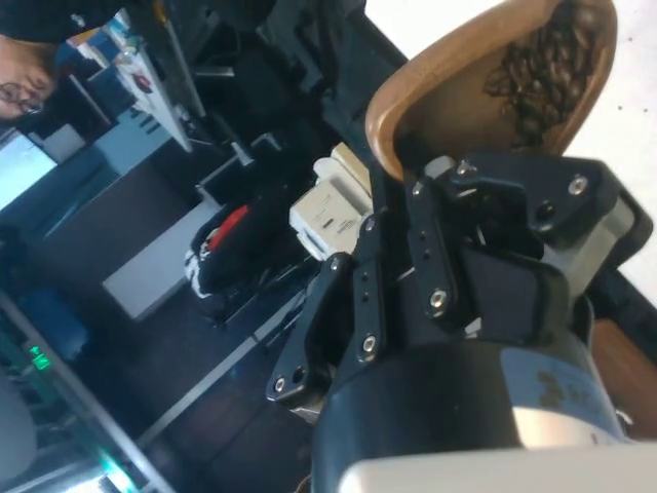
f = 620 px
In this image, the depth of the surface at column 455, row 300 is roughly 0.14 metres.
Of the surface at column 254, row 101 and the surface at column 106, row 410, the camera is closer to the surface at column 254, row 101.
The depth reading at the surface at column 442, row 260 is 0.15 metres.
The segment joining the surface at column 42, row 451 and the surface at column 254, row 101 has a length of 2.25 metres.
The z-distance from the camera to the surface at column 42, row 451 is 3.34 metres.
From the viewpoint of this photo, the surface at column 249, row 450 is 3.89 metres away.
